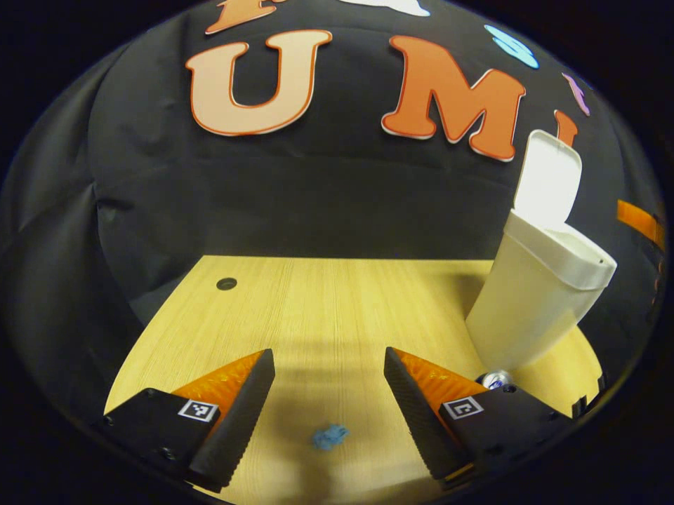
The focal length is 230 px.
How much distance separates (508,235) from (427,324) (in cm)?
24.4

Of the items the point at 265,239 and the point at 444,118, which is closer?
the point at 444,118

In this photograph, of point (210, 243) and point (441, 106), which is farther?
point (210, 243)

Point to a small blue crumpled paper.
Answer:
[328,437]

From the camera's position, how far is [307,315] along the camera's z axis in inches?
16.24

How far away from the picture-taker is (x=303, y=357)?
12.79 inches

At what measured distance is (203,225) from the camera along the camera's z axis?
50.5 cm

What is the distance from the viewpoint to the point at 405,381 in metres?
0.098

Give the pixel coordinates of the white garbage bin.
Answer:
(538, 302)

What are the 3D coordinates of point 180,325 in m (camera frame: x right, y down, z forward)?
(-0.306, 0.161, 0.339)

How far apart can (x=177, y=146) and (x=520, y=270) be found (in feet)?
2.462

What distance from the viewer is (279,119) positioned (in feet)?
1.216

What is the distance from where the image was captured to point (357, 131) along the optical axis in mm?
400

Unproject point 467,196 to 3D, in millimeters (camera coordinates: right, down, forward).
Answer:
(330, -161, 484)

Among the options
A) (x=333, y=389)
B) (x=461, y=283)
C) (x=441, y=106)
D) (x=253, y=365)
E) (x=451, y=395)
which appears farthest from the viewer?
(x=461, y=283)

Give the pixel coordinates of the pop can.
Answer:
[496,379]

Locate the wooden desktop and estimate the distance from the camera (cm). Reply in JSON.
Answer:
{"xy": [314, 308], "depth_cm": 43.3}

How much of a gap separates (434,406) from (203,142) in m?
0.592

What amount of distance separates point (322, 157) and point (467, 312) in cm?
49.3

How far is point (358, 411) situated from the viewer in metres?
0.236

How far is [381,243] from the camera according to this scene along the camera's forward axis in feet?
1.847
